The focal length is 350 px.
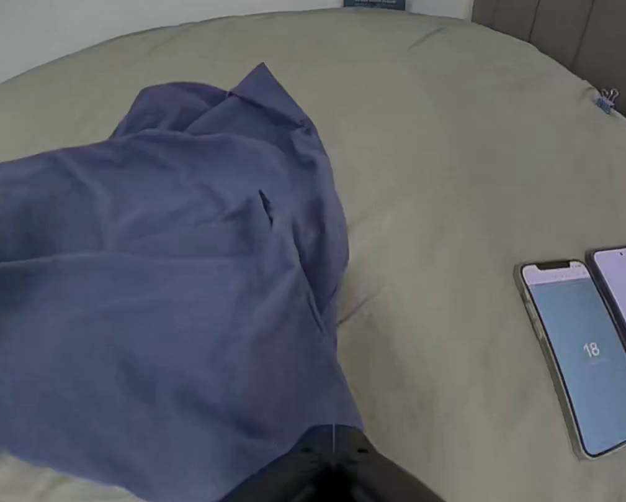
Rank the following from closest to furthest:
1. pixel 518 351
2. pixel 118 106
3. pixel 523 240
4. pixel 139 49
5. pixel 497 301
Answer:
pixel 518 351 → pixel 497 301 → pixel 523 240 → pixel 118 106 → pixel 139 49

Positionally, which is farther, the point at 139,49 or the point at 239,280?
the point at 139,49

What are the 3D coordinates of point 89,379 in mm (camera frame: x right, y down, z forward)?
(-129, 70, 168)

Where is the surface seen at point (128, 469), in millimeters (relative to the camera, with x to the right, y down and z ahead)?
(-96, 108, 142)

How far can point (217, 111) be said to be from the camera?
30.4 cm

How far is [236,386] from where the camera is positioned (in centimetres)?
16.6

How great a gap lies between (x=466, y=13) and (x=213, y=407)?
3.705 feet

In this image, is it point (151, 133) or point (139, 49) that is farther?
point (139, 49)

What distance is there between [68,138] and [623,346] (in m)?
0.60

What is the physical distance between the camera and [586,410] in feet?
0.51

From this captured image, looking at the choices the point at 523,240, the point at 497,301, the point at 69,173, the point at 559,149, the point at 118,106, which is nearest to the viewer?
the point at 497,301

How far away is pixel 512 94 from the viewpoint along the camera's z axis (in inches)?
15.28

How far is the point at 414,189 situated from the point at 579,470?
0.770ft

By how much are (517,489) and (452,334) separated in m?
0.10

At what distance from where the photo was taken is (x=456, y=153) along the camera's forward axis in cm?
30.9

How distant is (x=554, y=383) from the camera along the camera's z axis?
6.76 inches

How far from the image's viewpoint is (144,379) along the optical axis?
0.551 feet

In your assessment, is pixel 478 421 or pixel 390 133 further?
pixel 390 133

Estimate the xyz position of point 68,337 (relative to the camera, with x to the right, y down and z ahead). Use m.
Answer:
(-0.153, 0.050, 0.182)

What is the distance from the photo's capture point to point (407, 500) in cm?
6.3

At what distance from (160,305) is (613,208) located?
0.39 meters

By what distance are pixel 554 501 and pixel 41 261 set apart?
36.3 cm

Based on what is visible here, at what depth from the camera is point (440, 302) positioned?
21.2 centimetres
